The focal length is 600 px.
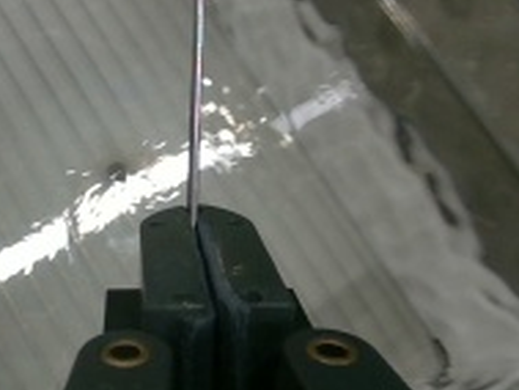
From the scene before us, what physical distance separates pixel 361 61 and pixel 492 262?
0.248ft

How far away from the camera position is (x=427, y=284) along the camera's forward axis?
0.233m

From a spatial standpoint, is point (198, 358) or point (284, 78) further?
point (284, 78)

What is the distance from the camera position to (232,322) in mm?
77

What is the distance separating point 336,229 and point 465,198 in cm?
5.6

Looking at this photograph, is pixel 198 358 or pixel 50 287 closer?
pixel 198 358

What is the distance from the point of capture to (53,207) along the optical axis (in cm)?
20.6

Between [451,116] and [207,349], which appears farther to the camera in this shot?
[451,116]

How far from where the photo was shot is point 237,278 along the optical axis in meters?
0.082

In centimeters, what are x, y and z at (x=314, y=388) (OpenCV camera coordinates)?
(0.6, 2.1, 6.6)

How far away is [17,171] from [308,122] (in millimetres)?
113

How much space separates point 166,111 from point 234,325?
0.168m

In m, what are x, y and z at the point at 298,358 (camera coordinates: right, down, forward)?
(0.004, 0.019, 0.071)

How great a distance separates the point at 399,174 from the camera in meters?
0.216

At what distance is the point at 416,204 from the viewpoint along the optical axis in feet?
0.712

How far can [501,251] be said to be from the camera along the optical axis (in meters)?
0.197

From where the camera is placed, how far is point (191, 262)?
8.9 cm
